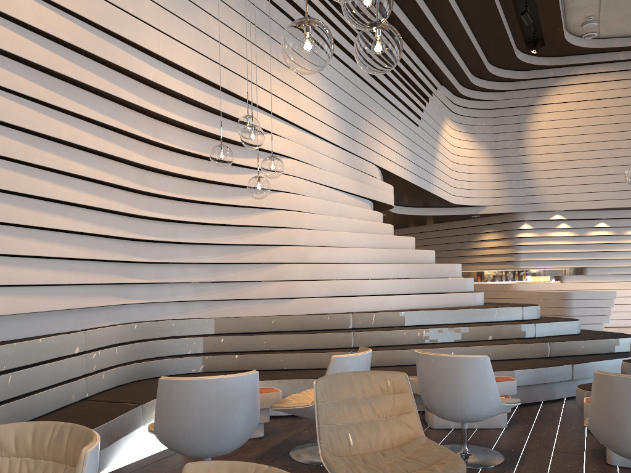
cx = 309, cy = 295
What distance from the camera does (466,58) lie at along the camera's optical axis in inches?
422

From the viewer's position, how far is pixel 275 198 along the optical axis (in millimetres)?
5419

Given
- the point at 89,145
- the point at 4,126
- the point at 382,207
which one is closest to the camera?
the point at 4,126

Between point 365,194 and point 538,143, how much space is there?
268 inches

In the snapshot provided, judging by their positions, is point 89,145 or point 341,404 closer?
point 341,404

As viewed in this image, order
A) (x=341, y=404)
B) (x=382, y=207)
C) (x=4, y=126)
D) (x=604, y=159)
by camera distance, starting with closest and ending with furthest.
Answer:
(x=341, y=404) < (x=4, y=126) < (x=382, y=207) < (x=604, y=159)

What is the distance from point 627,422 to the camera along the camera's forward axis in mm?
2736

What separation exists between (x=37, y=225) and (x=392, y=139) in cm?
611

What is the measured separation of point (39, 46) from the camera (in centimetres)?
311

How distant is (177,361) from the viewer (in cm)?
517

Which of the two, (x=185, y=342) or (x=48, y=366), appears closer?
(x=48, y=366)

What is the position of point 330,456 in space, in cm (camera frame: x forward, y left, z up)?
(260, -10, -77)

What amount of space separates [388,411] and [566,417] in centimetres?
275

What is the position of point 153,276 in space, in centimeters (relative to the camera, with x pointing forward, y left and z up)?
(485, 139, 16)

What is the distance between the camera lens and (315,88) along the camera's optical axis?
6037 millimetres

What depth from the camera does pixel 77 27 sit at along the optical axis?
130 inches

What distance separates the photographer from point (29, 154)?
3207 mm

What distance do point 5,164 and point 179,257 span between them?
2.00 m

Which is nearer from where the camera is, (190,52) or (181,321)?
(190,52)

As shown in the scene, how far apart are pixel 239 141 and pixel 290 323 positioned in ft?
6.05

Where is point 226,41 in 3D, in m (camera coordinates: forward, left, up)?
(4.57, 0.70, 2.14)

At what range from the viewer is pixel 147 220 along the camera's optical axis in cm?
455

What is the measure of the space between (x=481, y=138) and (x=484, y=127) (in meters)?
0.26
